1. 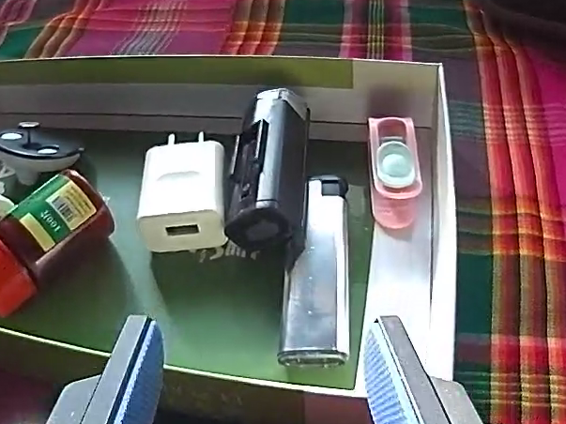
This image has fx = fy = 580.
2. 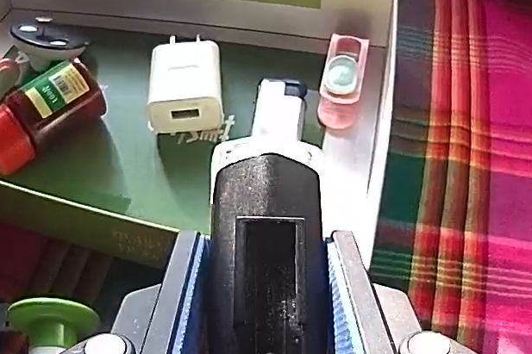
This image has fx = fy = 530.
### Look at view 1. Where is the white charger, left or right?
left

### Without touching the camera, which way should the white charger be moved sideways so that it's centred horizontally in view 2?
right

